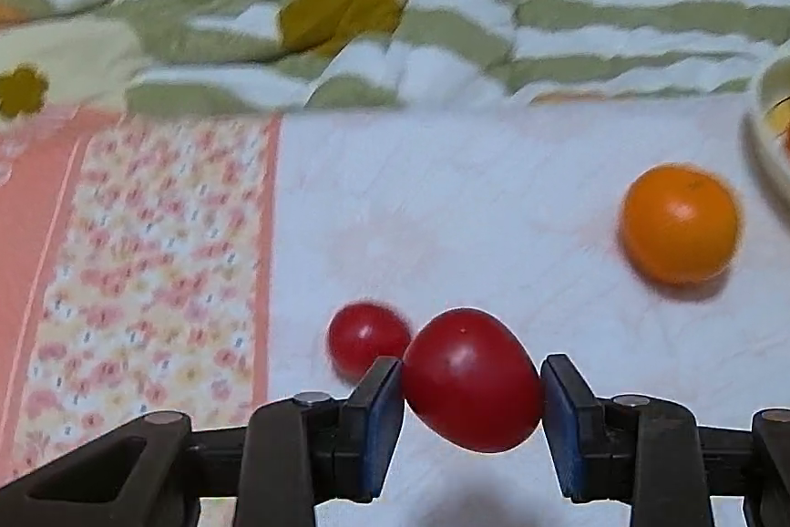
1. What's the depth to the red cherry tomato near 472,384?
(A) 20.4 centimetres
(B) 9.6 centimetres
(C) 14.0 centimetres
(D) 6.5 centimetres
(C) 14.0 centimetres
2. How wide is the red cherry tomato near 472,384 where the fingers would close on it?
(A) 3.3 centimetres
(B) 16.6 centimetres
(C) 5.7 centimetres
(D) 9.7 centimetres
(A) 3.3 centimetres
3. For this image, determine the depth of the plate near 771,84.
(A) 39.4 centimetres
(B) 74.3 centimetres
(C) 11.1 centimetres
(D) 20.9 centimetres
(A) 39.4 centimetres
